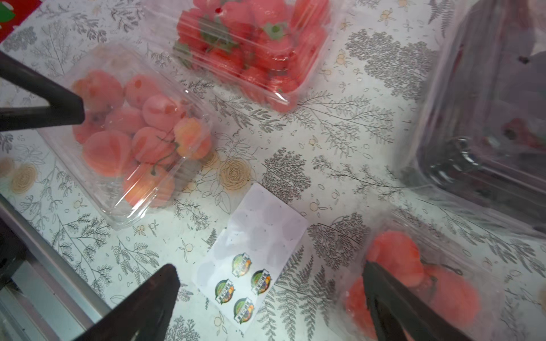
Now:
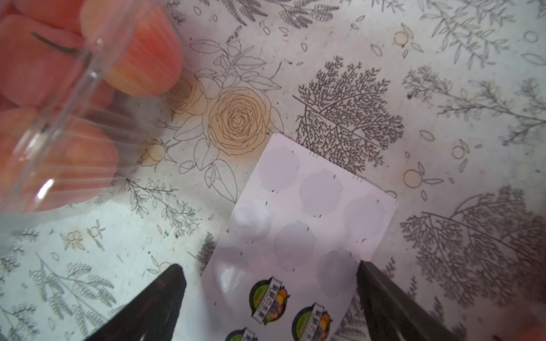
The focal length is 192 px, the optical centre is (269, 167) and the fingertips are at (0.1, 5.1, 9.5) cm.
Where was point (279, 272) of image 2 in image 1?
[248, 251]
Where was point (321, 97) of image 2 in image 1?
[274, 165]
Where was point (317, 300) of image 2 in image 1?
[265, 268]
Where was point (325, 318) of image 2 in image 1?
[268, 278]
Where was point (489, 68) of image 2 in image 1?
[349, 158]
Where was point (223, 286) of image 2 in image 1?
[219, 256]
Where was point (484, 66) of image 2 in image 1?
[347, 157]
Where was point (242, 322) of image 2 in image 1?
[226, 276]
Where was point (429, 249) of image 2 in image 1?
[319, 241]
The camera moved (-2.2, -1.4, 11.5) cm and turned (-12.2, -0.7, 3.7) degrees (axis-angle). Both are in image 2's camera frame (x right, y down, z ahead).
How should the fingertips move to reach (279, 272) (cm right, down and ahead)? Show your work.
Same point in image 1: (248, 251)
Lens distortion: small
Without the rotation = (248, 251) rotated by (12.2, 0.7, -3.7) degrees = (256, 207)
Disparity in y = 207 - 272 = -65 px
Pixels from centre = 207 - 167 = 40 px
Depth = (focal length · move down - pixels from centre · move ahead) / disparity = (192 · (-1.4) - 40 · 11.5) / (-65) = (-268.8 - 460) / (-65) = -728.8 / (-65) = 11.2 cm
Right of the camera ≈ 0.6 cm
Down from the camera ≈ 5.8 cm
Offset = (right, down, depth) - fingertips = (0.6, 5.8, 11.2) - (0.1, 5.1, 9.5) = (0.5, 0.7, 1.7) cm
Is that point where the fingertips would close? maybe
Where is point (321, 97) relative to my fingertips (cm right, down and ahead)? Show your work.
Same point in image 1: (274, 165)
Lens distortion: small
Without the rotation = (274, 165) rotated by (12.2, 0.7, -3.7) degrees = (275, 123)
Disparity in x = 275 - 321 = -46 px
Pixels from centre = 275 - 269 = 6 px
Depth = (focal length · move right - pixels from centre · move ahead) / disparity = (192 · (-2.2) - 6 · 11.5) / (-46) = (-422.4 - 69) / (-46) = -491.4 / (-46) = 10.7 cm
Right of the camera ≈ 2.9 cm
Down from the camera ≈ -3.6 cm
Offset = (right, down, depth) - fingertips = (2.9, -3.6, 10.7) - (0.1, 5.1, 9.5) = (2.8, -8.7, 1.2) cm
Is that point where the fingertips would close? no
